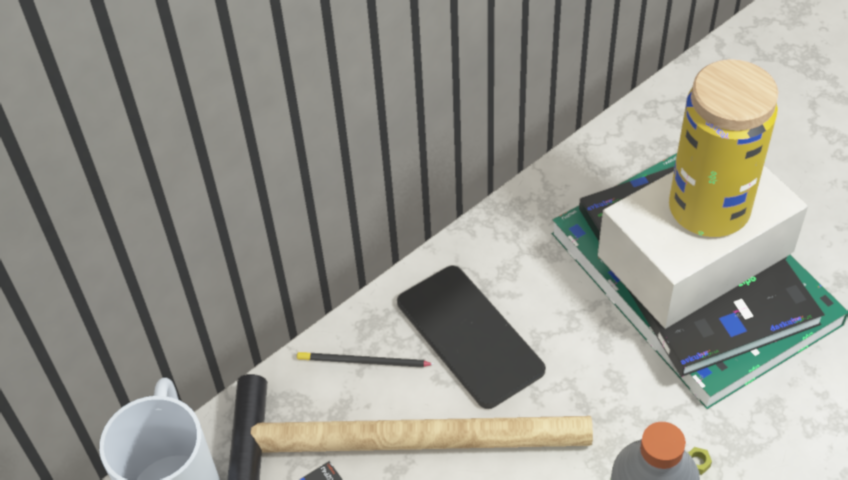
From the viewpoint of this shot, is the pen @ (363, 359) under 30 inches away?
Answer: no
Tell me how far it is between the mug @ (156, 440) and the spot at pixel (726, 223). Use inches. Just the number.
Answer: 19.9
closer to camera: the spot at pixel (801, 160) or the hammer @ (382, 432)?
Answer: hammer @ (382, 432)
i need the depth for the mug @ (156, 440)
Use inches. Just the number.
Answer: 42.1
